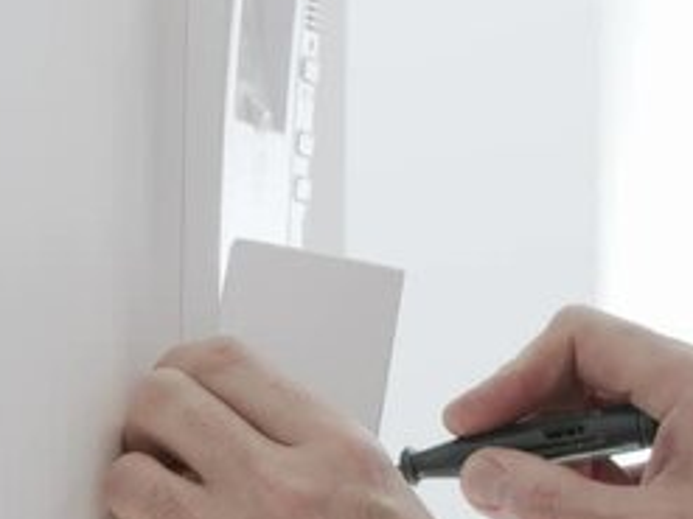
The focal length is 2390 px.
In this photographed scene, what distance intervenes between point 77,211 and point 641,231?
1.53 metres

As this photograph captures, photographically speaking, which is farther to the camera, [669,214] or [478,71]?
[669,214]

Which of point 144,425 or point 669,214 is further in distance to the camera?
point 669,214

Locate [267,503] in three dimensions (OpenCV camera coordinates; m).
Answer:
(-0.02, 0.08, 0.75)

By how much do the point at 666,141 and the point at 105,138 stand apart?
1700mm

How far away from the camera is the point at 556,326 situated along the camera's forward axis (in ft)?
2.78

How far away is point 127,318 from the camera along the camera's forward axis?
78 cm

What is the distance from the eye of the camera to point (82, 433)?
29.4 inches

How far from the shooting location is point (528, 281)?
77.7 inches

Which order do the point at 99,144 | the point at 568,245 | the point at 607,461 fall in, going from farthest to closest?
the point at 568,245 → the point at 607,461 → the point at 99,144

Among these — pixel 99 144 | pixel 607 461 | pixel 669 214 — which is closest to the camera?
pixel 99 144

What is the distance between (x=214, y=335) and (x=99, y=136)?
0.10 meters

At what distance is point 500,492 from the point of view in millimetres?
823

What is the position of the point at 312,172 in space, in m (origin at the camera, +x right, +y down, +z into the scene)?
(-0.01, -0.04, 1.02)

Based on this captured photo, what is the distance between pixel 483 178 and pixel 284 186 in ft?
3.65

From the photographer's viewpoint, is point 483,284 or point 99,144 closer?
point 99,144

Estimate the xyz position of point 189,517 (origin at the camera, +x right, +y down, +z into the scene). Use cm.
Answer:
(-5, 8, 75)

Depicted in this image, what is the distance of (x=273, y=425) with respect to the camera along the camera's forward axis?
0.77 meters

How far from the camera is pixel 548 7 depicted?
77.4 inches

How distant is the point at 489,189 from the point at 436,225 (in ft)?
0.18

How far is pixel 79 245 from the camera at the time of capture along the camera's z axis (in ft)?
2.41

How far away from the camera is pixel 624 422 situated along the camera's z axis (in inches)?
32.7

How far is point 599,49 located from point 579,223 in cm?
15
